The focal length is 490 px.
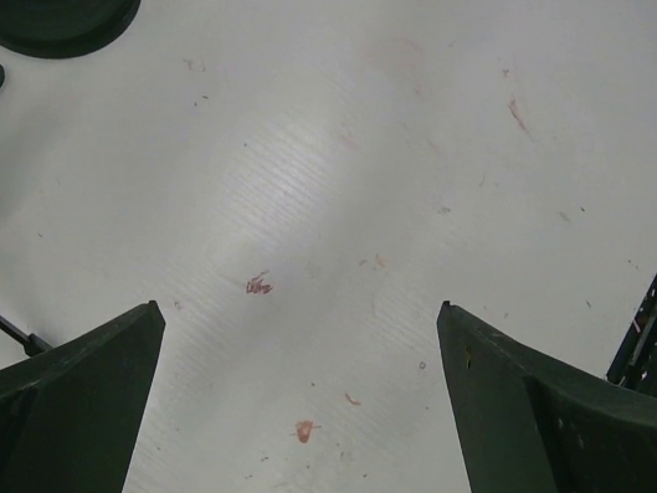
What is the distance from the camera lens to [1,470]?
0.07 metres

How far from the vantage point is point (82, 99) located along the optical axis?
0.30 m

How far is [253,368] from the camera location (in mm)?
292

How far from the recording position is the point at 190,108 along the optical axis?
0.32 metres

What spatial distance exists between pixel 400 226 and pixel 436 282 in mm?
45

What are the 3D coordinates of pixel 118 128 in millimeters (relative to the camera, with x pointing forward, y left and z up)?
(302, 131, 74)

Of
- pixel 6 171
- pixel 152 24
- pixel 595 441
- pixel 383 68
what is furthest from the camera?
pixel 383 68

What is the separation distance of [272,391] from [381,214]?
0.443ft

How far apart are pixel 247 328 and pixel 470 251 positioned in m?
0.16

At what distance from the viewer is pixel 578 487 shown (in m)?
0.07

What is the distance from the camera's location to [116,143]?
300mm

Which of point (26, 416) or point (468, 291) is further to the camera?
point (468, 291)

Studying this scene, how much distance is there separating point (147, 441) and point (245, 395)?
60mm

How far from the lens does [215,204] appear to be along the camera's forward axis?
30.6 centimetres

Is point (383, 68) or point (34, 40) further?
point (383, 68)

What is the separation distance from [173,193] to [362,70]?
15.8 centimetres

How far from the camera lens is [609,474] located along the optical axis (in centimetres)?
6.2

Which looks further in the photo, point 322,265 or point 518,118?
point 518,118

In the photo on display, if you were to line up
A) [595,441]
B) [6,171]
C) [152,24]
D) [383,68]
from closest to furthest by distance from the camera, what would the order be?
1. [595,441]
2. [6,171]
3. [152,24]
4. [383,68]

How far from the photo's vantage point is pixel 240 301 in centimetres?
29.8

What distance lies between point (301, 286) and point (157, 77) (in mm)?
164

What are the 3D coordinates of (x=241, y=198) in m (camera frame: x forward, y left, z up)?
(0.310, 0.056, 0.031)

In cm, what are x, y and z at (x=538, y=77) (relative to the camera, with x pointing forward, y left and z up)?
(38.0, -16.3, 13.1)
